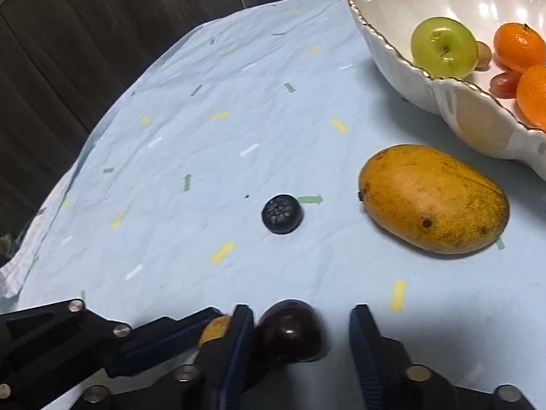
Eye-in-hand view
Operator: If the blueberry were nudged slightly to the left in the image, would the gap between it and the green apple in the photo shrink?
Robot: no
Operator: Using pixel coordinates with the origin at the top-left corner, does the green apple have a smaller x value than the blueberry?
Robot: no
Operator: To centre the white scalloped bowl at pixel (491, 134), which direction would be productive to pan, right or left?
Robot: right
